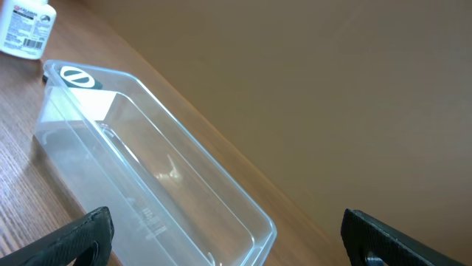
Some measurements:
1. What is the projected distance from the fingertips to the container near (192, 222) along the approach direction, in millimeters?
192 millimeters
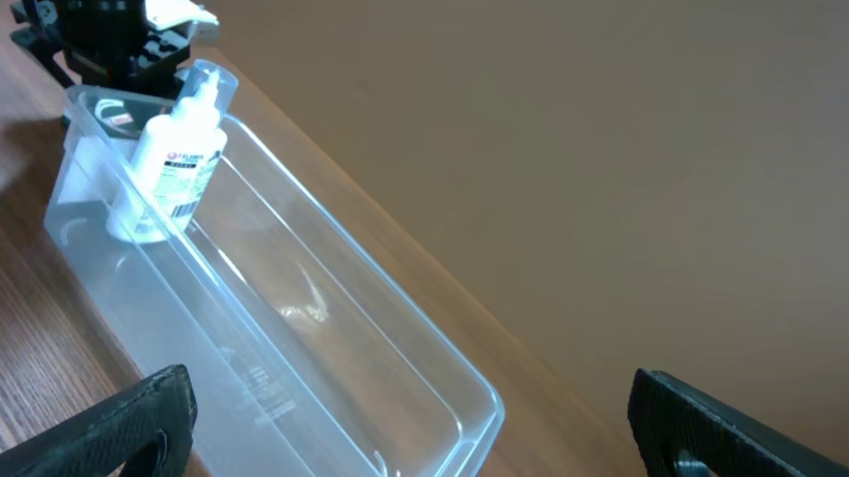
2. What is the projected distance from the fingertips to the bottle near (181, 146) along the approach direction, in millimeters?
224 millimeters
